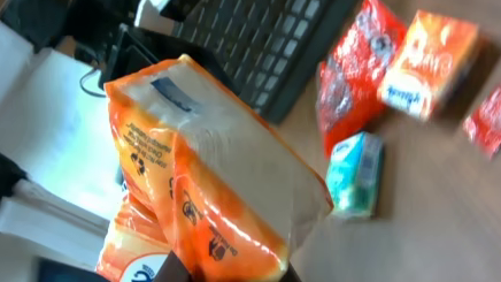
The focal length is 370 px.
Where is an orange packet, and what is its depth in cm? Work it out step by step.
Pixel: (434, 56)
Edge pixels: (407, 112), (453, 19)
Span in the image = √((453 − 407)² + (112 − 19)²) = 104 px
True span ≈ 7.6 cm
Depth = focal length × true span / span in the image = 370 × 7.6 / 104 = 27.0 cm
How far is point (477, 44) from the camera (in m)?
0.264
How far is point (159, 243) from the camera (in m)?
0.101
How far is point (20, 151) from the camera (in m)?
2.892
